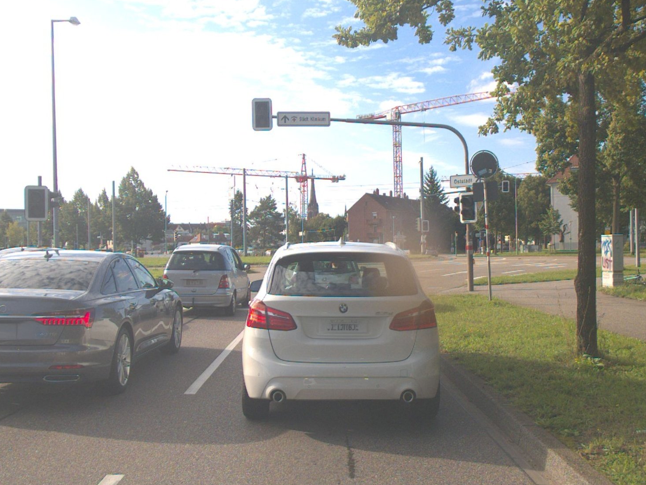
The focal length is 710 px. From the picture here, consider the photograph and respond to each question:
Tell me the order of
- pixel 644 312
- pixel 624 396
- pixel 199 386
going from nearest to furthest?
1. pixel 624 396
2. pixel 199 386
3. pixel 644 312

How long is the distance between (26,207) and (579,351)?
1730 cm

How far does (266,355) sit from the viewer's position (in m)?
5.86

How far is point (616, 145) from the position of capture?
29.4 meters

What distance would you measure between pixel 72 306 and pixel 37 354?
1.67 feet

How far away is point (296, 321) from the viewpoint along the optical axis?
19.3 feet

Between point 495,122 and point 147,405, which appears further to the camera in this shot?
point 495,122

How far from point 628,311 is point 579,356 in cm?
666

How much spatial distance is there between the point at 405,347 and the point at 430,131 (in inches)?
734

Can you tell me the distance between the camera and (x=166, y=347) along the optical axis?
1021 cm

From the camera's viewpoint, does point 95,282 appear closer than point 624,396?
No

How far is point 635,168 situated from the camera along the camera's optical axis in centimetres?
3279

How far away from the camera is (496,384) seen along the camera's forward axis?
717cm

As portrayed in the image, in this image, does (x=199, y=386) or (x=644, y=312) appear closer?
(x=199, y=386)

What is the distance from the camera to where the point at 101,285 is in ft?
23.0

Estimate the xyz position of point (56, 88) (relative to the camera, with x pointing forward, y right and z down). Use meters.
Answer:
(26.77, -10.00, -5.50)

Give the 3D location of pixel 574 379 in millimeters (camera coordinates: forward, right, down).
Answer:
(7061, 2517, 1305)

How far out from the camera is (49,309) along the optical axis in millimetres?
6568

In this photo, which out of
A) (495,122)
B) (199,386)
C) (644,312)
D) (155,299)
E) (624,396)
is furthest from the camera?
(644,312)

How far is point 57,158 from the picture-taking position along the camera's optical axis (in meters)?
26.8

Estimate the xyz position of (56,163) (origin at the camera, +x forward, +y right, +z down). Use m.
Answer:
(26.74, -9.99, -2.83)

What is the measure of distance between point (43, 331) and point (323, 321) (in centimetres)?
266

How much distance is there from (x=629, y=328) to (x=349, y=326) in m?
7.19
